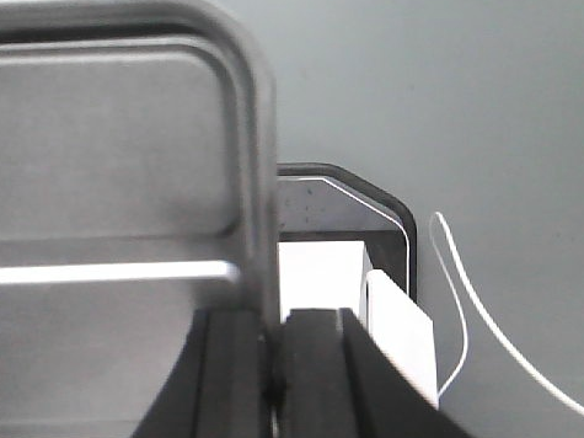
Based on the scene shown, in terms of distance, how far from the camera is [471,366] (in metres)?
1.434

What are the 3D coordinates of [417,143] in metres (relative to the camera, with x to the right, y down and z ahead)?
(0.194, -0.118, 0.945)

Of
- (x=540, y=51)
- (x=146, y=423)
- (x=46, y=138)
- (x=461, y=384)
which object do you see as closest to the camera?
(x=146, y=423)

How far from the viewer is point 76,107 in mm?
112

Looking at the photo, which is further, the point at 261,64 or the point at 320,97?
the point at 320,97

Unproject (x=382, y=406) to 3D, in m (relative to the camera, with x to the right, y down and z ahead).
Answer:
(0.013, 0.026, 0.088)

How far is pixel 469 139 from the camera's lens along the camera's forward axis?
0.926 m

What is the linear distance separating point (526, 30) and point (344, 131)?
1.005ft

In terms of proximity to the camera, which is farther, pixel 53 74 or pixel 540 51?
pixel 540 51

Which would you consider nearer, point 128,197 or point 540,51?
point 128,197

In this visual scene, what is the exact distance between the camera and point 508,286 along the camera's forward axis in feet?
3.270

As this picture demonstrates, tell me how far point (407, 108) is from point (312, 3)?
0.225m

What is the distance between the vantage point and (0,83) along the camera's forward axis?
116 mm

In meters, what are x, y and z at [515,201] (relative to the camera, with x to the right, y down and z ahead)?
(0.336, -0.028, 0.935)

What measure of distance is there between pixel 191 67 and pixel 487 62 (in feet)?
2.876

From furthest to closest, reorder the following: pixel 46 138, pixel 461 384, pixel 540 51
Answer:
1. pixel 461 384
2. pixel 540 51
3. pixel 46 138

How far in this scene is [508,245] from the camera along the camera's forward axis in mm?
962

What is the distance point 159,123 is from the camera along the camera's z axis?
11.3cm

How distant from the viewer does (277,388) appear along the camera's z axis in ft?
0.337

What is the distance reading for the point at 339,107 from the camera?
3.194ft
